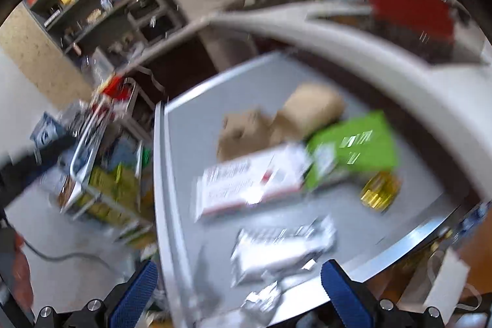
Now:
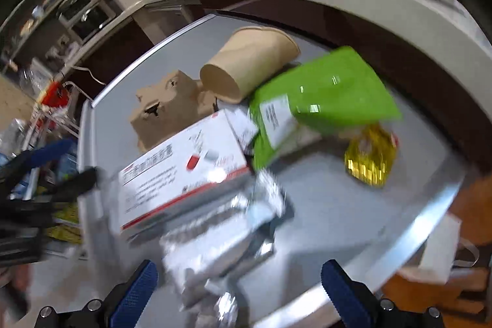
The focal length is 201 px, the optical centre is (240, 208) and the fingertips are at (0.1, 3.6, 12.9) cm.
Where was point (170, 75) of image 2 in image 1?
[251, 109]
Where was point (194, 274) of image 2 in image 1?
[256, 265]
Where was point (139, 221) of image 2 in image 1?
[218, 212]
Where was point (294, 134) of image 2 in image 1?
[333, 172]
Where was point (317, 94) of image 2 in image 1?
[352, 148]
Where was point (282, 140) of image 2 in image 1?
[325, 175]
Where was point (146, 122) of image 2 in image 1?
[230, 141]
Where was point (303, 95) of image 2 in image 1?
[344, 147]
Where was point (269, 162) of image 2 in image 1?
[314, 187]
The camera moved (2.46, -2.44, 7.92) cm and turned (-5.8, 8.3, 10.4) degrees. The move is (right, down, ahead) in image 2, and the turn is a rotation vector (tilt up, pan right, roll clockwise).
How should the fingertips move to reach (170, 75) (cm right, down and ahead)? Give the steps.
Same point in image 1: (251, 109)
Lens distortion: too large to triangulate
Estimated depth: about 17.2 cm
Right of the camera: about -7.5 cm
Down from the camera: about -14.3 cm
Offset = (right, down, depth) - fingertips = (-7.5, -14.3, 17.2) - (0.1, 3.6, 12.9) = (-7.6, -17.9, 4.3) cm
Between the fingers? no
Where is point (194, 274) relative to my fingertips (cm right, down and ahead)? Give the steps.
Same point in image 1: (256, 265)
Lens distortion: small
With the camera's turn undone = (256, 265) rotated by (5.8, -8.3, -10.4) degrees = (235, 242)
Disparity in x = 235 - 194 = 41 px
Pixels from centre = 235 - 240 = -5 px
Depth = (focal length * move right - pixels from centre * move ahead) / disparity = (201 * 2.46 - (-5) * 7.92) / 41 = (494.46 - (-39.6)) / 41 = 534.06 / 41 = 13.0 cm
Right of the camera: about -3.1 cm
Down from the camera: about 4.5 cm
Offset = (right, down, depth) - fingertips = (-3.1, 4.5, 13.0) - (0.1, 3.6, 12.9) = (-3.2, 0.9, 0.1) cm
Between the fingers? maybe
